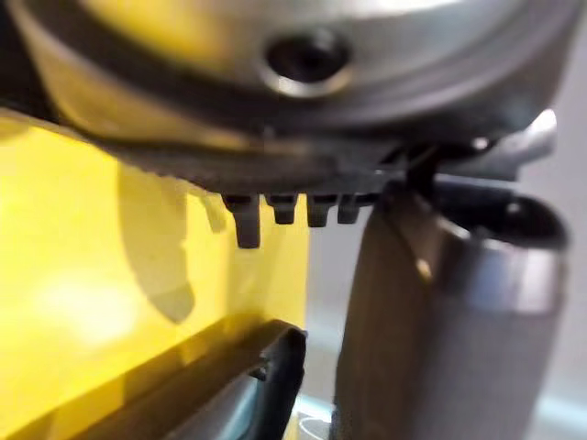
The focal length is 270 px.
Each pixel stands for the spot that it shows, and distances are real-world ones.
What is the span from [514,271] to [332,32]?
0.048 meters

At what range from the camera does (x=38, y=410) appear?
110 mm

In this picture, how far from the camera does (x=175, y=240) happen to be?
170 millimetres

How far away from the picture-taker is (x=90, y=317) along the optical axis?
0.129m

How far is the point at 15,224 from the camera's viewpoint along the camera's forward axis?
10.2 centimetres

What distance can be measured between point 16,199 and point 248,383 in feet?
0.444

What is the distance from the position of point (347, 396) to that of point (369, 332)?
2.8 cm

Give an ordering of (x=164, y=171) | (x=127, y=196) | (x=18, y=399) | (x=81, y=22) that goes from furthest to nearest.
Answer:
(x=127, y=196)
(x=18, y=399)
(x=164, y=171)
(x=81, y=22)

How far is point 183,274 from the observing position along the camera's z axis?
0.177 metres

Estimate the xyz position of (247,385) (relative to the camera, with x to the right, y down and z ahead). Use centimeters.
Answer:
(-3.3, 8.5, 15.5)

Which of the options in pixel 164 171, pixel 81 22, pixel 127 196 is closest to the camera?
pixel 81 22

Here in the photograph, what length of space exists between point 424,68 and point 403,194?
25mm

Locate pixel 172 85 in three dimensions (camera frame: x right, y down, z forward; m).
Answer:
(-0.023, -0.025, 0.047)

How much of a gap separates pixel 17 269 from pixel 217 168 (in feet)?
0.340

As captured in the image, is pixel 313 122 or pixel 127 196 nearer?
pixel 313 122

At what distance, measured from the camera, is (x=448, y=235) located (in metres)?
0.049

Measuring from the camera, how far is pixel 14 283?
4.06 inches

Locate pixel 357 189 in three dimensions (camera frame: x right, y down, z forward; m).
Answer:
(0.014, -0.013, 0.076)

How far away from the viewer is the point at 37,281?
0.360 ft

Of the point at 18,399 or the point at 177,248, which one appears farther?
the point at 177,248

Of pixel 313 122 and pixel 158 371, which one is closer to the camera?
pixel 313 122

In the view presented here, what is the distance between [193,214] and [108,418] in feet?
0.376

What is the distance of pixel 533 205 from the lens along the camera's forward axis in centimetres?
5.9
